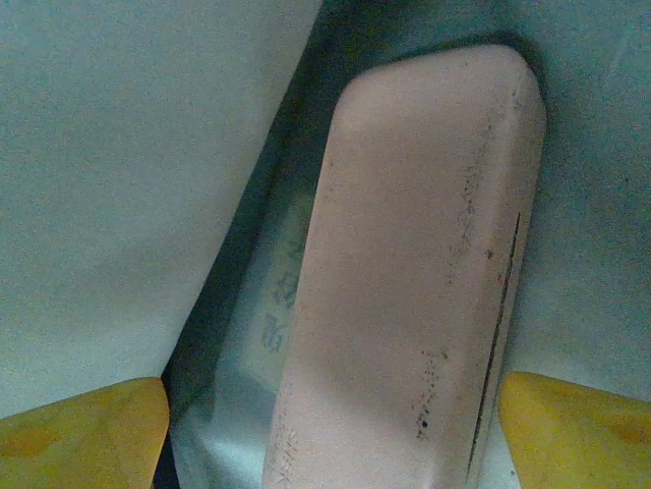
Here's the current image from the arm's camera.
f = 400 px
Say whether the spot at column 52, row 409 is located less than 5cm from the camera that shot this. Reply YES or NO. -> NO.
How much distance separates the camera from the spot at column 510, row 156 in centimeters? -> It's 9.3cm away.
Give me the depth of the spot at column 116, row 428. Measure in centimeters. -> 7.3cm or so.
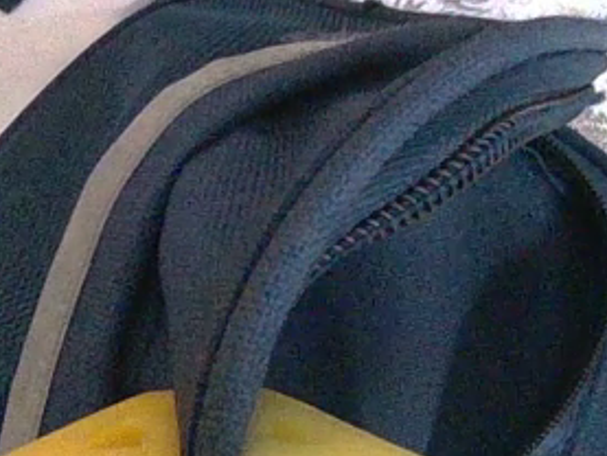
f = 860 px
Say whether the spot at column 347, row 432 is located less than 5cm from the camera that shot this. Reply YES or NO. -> NO.
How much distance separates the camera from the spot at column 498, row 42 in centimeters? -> It's 9.9cm away.
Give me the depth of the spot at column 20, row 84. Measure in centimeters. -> 22.9cm or so.
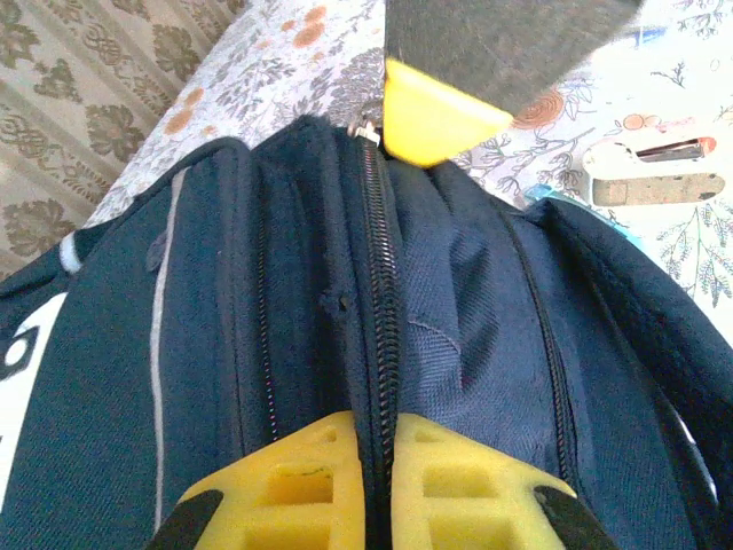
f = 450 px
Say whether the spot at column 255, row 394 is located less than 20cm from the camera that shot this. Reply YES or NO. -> YES.
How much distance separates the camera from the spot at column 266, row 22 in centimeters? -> It's 56.6cm away.
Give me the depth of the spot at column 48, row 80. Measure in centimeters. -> 46.7cm or so.
